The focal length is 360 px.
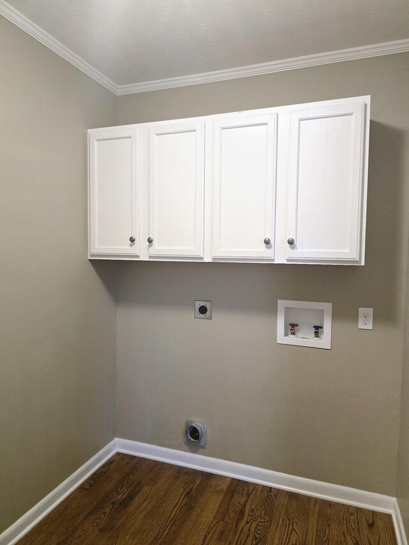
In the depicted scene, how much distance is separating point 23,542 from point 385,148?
2.71 meters

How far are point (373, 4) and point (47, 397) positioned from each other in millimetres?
2458

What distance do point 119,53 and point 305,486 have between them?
2.72 meters

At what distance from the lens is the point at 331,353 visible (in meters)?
2.09

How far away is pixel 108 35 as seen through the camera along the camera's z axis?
6.00ft

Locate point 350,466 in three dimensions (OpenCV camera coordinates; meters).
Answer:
(0.84, 1.11, 2.08)

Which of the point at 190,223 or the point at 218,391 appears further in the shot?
the point at 218,391

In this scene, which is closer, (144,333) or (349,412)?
(349,412)

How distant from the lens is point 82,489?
2188mm

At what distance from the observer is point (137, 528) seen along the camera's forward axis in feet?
6.20

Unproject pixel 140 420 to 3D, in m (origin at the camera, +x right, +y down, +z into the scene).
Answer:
(-0.45, 1.05, 2.56)

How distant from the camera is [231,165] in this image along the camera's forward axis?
6.22 ft

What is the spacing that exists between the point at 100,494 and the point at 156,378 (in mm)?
738

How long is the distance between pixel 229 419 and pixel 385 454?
90cm

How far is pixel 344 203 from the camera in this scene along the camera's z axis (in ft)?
5.64

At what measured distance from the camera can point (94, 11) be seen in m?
1.64

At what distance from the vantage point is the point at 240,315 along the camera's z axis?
227 cm

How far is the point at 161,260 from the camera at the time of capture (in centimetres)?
206

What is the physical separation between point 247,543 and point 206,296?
133cm

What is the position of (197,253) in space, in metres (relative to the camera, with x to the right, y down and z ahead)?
(-0.04, -0.10, 1.98)
